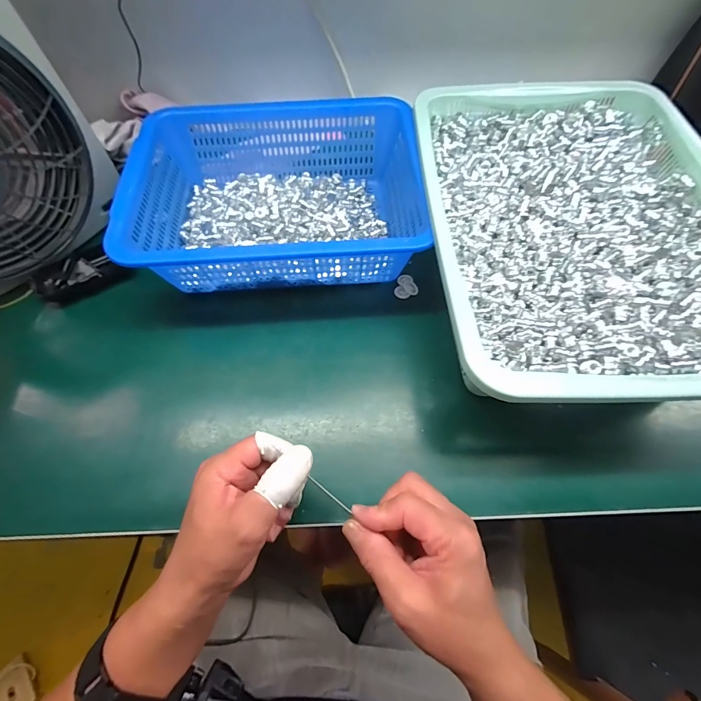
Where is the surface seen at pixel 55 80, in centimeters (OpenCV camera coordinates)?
(-31.7, -29.0, 37.5)

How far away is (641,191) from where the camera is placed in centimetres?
41.3

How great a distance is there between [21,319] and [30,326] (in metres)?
0.014

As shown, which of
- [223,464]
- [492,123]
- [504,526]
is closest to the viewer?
[223,464]

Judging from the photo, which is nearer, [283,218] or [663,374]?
[663,374]

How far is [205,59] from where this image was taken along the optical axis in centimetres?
54.8

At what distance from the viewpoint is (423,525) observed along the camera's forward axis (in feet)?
0.777

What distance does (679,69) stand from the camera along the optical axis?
0.486 meters

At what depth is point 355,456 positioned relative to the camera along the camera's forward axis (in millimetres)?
356

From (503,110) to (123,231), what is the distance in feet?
1.647

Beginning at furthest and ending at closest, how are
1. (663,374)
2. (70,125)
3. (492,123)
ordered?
1. (492,123)
2. (70,125)
3. (663,374)

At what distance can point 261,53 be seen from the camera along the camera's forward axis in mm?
565

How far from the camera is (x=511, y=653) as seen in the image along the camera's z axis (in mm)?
220

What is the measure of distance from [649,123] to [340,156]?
1.338ft

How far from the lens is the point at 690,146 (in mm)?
409

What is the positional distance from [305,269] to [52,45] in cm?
48.7

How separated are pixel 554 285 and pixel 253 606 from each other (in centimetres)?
54.2

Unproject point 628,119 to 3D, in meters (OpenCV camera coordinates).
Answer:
(0.368, -0.306, 0.462)

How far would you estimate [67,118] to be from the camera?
0.393m

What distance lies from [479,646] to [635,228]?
44.2 centimetres

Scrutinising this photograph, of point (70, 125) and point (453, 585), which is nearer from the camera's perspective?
point (453, 585)

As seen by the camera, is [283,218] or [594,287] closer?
[594,287]

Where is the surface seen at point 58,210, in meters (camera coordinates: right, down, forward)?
(-0.379, -0.182, 0.453)
